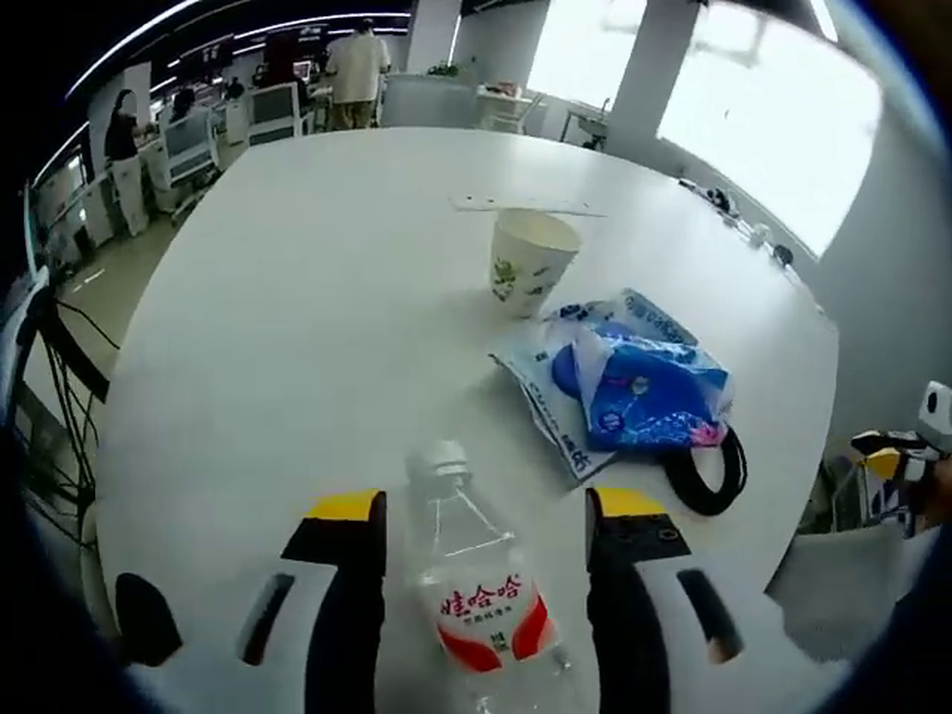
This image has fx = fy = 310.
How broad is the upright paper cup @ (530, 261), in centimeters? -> Approx. 6.1cm
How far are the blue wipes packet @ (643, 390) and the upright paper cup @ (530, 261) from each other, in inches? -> Approx. 5.2in
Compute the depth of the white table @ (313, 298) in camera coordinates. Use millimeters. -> Approx. 251mm
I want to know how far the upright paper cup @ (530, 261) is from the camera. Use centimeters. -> Approx. 22.9cm
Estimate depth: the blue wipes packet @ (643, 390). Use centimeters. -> Approx. 21.9cm
